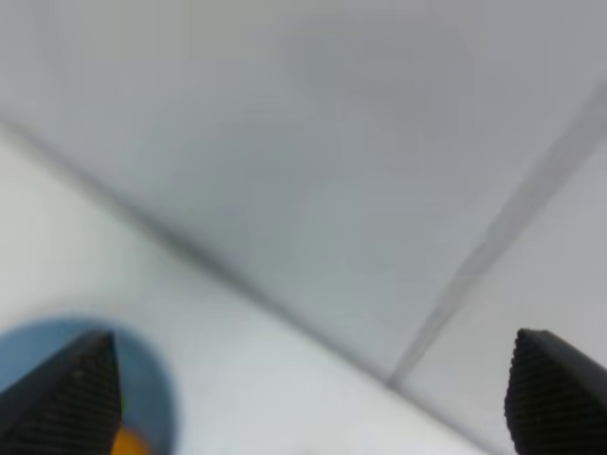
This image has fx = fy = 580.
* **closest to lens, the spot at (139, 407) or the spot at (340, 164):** The spot at (340, 164).
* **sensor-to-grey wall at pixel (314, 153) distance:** 35cm.
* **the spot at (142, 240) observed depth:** 56cm.
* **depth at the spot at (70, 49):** 42cm.
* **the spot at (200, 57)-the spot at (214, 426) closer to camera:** The spot at (200, 57).
